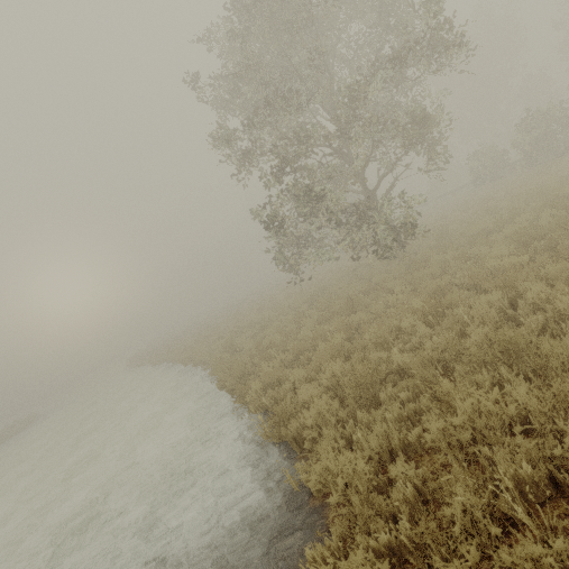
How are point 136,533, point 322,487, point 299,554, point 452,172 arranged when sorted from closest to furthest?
point 299,554 → point 322,487 → point 136,533 → point 452,172

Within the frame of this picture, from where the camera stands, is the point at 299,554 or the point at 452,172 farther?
the point at 452,172

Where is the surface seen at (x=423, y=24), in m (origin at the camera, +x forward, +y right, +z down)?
(10.55, 4.39, -8.22)

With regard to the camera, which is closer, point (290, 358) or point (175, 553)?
point (175, 553)

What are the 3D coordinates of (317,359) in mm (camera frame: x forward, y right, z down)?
(8747, 796, 1763)

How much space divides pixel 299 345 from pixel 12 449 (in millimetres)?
25787

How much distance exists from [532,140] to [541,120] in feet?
4.09

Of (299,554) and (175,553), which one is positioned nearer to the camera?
(299,554)

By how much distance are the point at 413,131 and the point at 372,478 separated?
1297 centimetres

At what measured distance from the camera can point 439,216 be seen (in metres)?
21.9

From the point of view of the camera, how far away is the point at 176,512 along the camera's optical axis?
6698 mm

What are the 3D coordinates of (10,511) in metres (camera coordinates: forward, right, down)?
(12.59, -8.83, 7.26)

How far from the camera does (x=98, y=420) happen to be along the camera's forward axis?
20326 mm

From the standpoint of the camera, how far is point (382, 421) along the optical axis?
5.14 meters

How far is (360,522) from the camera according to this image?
3734 millimetres

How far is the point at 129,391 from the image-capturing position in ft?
80.4

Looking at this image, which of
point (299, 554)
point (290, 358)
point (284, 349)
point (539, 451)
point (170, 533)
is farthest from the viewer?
point (284, 349)

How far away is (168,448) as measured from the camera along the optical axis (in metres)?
10.3

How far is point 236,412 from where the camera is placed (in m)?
9.65
